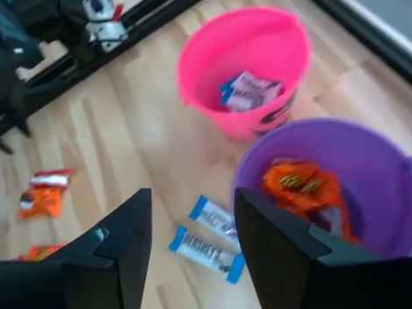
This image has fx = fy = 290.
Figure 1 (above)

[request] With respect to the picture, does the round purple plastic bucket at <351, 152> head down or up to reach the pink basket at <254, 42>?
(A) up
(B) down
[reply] (A)
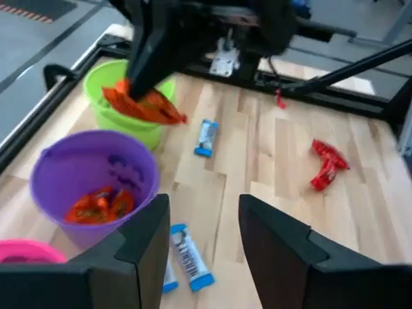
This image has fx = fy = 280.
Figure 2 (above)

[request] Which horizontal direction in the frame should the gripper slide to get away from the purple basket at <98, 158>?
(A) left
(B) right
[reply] (B)
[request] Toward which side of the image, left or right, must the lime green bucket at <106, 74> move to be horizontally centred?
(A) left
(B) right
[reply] (B)
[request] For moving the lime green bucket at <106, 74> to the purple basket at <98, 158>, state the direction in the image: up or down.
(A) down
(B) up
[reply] (A)
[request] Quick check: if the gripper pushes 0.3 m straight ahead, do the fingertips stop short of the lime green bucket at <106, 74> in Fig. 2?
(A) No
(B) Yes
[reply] (B)
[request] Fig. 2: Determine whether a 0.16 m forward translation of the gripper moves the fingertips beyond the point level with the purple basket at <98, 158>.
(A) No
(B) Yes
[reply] (A)
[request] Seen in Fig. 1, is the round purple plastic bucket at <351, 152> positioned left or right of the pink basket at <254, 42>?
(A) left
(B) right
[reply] (B)
